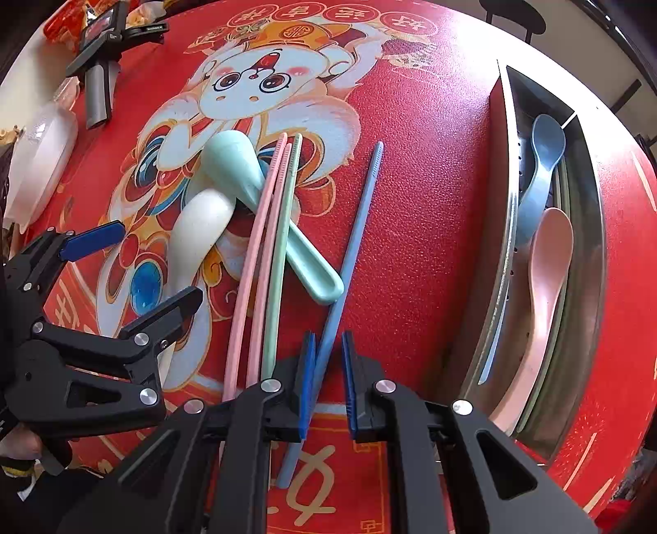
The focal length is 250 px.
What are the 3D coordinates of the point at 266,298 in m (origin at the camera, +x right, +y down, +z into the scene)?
(-0.031, 0.013, 0.129)

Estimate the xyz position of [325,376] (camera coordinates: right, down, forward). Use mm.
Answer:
(-1, 55, 129)

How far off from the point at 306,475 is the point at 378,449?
0.156ft

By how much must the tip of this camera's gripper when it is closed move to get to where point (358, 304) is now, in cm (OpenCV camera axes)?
(1.6, -2.0, 0.5)

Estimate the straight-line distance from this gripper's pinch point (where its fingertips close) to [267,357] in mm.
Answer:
33

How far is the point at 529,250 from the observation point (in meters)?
0.13

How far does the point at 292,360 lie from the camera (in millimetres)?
99

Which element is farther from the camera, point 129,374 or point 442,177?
point 442,177

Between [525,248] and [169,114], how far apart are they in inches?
12.57

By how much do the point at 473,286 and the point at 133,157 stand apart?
297 millimetres

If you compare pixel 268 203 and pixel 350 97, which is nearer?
pixel 268 203

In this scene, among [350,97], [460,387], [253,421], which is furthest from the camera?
[350,97]

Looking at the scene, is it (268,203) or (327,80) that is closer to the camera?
(268,203)

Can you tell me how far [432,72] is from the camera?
0.16m

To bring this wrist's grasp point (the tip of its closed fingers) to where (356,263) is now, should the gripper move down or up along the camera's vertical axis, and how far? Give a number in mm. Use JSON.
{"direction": "up", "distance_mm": 42}

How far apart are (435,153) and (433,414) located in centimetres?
15.3

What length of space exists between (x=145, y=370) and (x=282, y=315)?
0.08 meters

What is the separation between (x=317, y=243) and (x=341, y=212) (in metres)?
0.02

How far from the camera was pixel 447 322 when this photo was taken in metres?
0.13

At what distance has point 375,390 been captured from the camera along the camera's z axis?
8.0cm

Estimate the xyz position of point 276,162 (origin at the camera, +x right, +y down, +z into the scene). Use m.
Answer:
(-0.029, -0.065, 0.136)

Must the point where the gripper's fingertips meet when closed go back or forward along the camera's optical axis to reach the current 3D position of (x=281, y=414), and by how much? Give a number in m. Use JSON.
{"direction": "back", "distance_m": 0.058}

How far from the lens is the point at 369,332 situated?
131mm

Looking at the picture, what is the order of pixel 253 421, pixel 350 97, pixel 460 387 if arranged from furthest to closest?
1. pixel 350 97
2. pixel 460 387
3. pixel 253 421

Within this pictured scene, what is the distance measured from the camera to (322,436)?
0.405ft

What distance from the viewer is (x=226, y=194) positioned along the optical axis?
14.2 centimetres

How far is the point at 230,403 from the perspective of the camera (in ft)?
0.25
